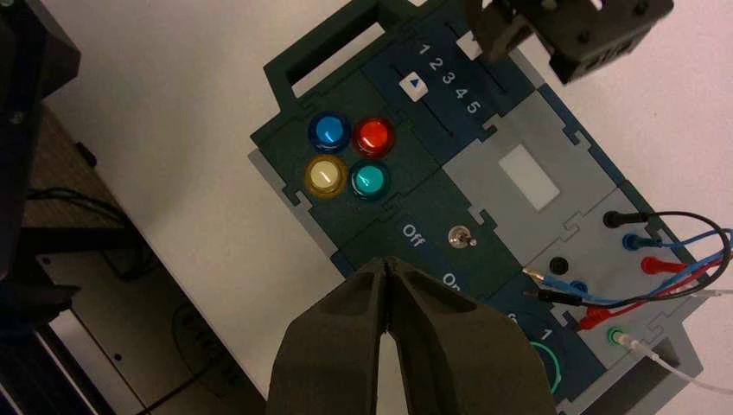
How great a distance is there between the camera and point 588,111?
0.377m

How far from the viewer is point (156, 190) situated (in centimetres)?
35.5

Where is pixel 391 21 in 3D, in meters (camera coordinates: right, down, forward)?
(0.022, -0.149, 0.297)

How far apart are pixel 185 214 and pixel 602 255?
1.196ft

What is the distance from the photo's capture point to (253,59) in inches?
14.52

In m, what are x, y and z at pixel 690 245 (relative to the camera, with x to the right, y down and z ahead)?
(0.330, 0.042, 0.370)

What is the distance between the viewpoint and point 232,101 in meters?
0.365

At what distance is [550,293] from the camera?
25.4 centimetres

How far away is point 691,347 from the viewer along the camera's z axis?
0.278 meters

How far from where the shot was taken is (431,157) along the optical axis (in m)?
0.281

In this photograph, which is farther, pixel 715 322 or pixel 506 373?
pixel 715 322

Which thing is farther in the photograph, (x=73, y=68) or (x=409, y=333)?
(x=73, y=68)

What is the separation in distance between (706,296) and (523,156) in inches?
6.35

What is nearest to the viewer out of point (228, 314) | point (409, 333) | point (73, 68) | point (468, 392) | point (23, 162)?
point (468, 392)

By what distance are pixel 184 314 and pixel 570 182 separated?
22.82 inches

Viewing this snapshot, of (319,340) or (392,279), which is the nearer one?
(319,340)

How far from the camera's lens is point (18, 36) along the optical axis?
0.253 meters

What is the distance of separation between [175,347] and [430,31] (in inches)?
20.74

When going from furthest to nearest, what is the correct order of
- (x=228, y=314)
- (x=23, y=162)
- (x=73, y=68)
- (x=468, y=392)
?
(x=228, y=314)
(x=73, y=68)
(x=23, y=162)
(x=468, y=392)

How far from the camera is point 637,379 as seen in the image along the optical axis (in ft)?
0.947

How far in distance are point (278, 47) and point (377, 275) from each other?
1.063 feet

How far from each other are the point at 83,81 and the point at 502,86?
0.395 m

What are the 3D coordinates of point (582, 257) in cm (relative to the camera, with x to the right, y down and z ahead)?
(16.6, 4.0, 28.0)
